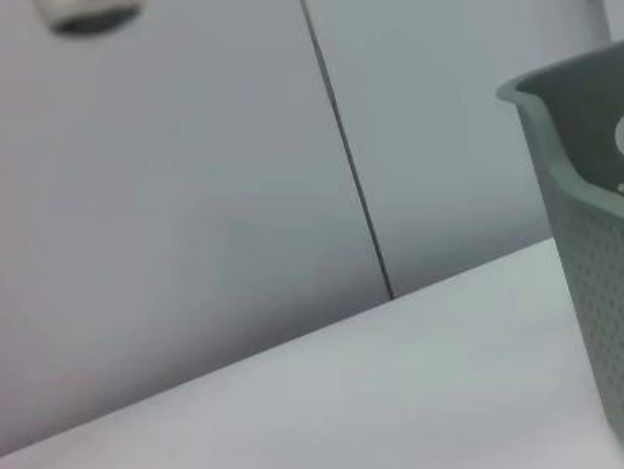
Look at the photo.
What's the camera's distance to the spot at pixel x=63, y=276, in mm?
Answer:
Approx. 850mm
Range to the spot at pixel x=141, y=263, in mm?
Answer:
Approx. 860mm
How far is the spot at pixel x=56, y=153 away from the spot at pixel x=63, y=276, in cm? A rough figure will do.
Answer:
Approx. 10cm
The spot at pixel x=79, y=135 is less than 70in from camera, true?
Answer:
Yes
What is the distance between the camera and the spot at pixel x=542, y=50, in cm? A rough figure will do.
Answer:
Approx. 86cm
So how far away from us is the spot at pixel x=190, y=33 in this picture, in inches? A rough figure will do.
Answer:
Approx. 32in
